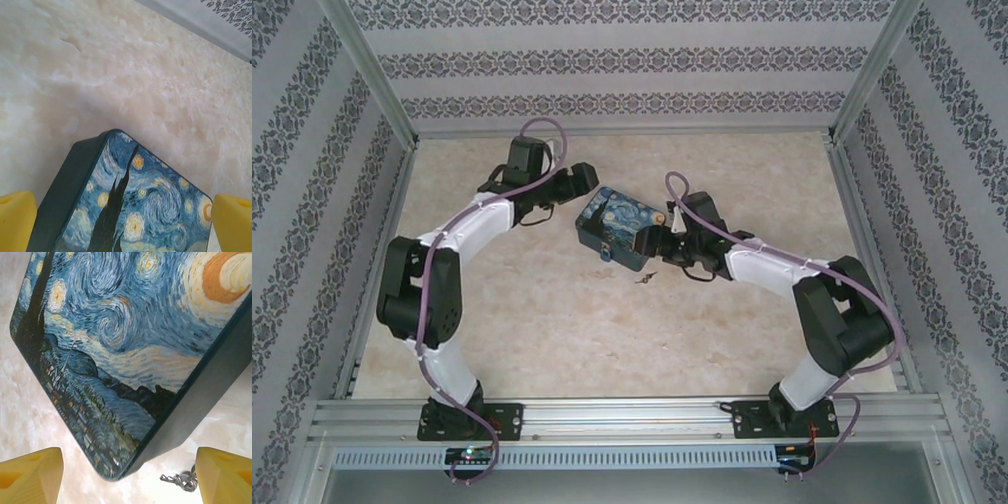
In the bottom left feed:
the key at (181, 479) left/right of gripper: right
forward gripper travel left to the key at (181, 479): 4 centimeters
